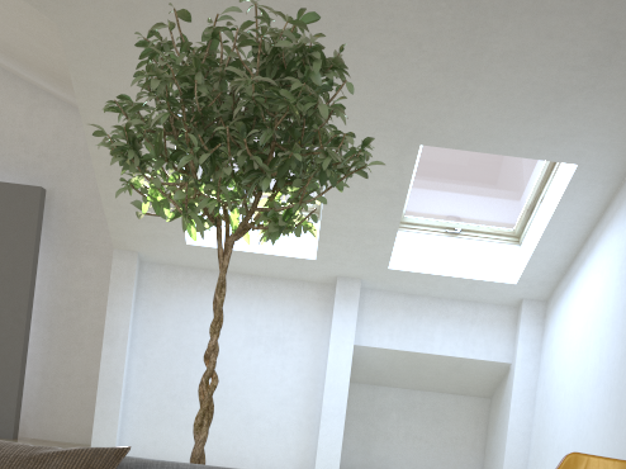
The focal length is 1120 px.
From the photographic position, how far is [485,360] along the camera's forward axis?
31.0 feet

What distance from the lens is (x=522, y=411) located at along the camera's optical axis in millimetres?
9237

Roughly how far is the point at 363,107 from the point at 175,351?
321cm

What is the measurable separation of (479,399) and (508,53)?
177 inches

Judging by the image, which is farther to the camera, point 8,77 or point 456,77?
point 8,77

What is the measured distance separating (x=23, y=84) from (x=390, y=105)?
4.62 meters

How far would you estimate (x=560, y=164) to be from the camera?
805 cm

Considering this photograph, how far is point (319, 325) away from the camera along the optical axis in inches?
373

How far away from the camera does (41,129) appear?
1049 centimetres

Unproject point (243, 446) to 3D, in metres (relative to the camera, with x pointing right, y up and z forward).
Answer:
(-0.58, -1.78, 9.34)

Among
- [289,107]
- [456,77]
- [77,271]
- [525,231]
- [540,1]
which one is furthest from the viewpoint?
[77,271]

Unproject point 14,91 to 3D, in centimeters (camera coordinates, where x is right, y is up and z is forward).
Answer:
(-270, 127, 1052)

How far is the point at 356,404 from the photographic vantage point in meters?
10.2

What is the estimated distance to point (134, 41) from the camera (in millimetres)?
6873

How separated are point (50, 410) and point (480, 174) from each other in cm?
453

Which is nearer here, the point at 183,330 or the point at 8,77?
the point at 183,330

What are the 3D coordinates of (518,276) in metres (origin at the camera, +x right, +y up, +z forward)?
(1.66, -0.34, 9.05)

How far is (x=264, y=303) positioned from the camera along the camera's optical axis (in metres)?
9.48

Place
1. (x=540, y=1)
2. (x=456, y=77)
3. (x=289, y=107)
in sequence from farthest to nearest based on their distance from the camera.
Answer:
(x=456, y=77)
(x=540, y=1)
(x=289, y=107)

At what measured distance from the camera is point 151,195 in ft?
10.8

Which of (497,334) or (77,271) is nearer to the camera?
(497,334)

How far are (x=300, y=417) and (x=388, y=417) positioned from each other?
1166 millimetres

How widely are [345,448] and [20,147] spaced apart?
4.02 metres
